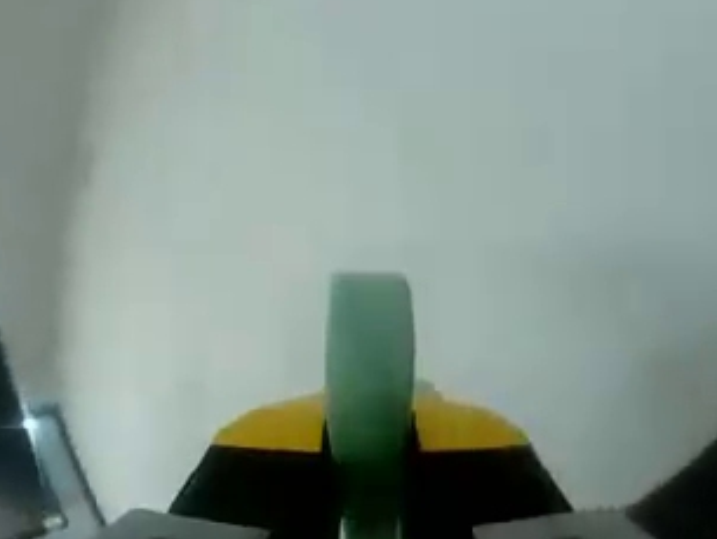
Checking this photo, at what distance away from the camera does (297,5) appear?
27.50 inches

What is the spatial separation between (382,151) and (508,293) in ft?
0.80

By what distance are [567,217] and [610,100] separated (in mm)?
128

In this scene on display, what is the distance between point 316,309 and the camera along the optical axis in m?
0.76

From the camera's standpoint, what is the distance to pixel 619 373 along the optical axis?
464 mm

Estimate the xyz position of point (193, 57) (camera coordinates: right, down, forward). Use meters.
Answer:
(-0.347, -0.426, 0.924)

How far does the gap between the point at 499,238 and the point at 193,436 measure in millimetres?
925

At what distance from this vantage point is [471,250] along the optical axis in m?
0.56

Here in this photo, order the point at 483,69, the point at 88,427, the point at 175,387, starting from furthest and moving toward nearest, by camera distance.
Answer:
the point at 88,427 > the point at 175,387 > the point at 483,69

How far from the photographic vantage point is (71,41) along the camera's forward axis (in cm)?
115.9

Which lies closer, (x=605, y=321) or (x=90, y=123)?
(x=605, y=321)

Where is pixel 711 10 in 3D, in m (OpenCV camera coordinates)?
(0.335, -0.222, 0.333)

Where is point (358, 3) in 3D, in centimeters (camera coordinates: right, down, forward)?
(-0.1, -36.4, 61.7)

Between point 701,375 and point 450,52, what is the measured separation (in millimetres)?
457

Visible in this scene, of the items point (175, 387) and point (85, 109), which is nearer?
point (175, 387)

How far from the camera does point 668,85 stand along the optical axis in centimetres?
38.2

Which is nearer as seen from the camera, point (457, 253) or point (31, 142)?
point (457, 253)

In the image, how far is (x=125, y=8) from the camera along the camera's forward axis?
1174 mm

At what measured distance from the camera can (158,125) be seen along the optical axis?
1.05 m

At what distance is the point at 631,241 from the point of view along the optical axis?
43.8 centimetres

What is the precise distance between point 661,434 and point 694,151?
0.29 m

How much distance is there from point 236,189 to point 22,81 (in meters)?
0.88

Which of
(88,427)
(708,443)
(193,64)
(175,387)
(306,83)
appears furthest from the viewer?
(88,427)
